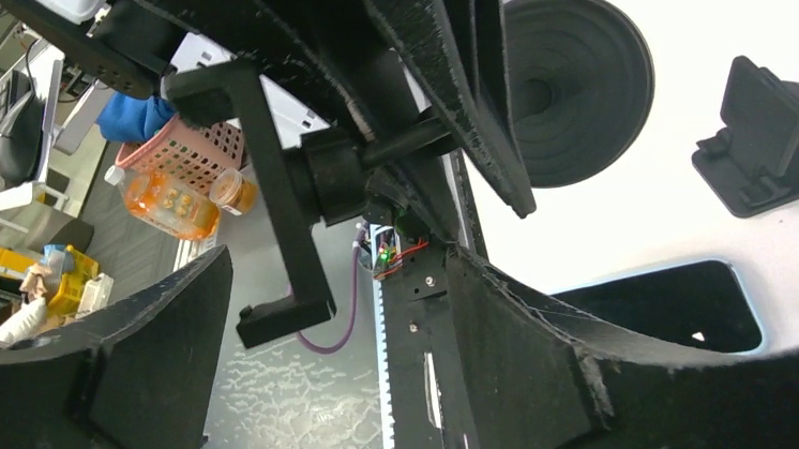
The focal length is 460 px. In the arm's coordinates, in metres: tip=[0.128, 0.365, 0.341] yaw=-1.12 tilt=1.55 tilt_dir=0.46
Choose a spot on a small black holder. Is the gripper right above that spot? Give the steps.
Small black holder: pixel (747, 163)
Where the gripper would land: (594, 432)
Gap right in the picture ~ 0.172 m
Gap up in the picture ~ 0.163 m
Picture right, in the arm's axes = (cos(yaw), sin(yaw)) = (cos(-1.12), sin(-1.12)) = (0.436, -0.900)
Picture up, in the arm's axes = (-sin(yaw), cos(yaw)) = (0.900, 0.436)
Move = gap right * picture right + gap up * picture up = 0.172 * (0.436, -0.900) + 0.163 * (0.900, 0.436) = (0.222, -0.084) m
Goal = tip + move = (0.128, 0.365) + (0.222, -0.084) = (0.350, 0.281) m
Distance to move = sqrt(0.222**2 + (-0.084)**2) = 0.237 m
Lined up (within 0.02 m)? 0.237 >= 0.02, so no
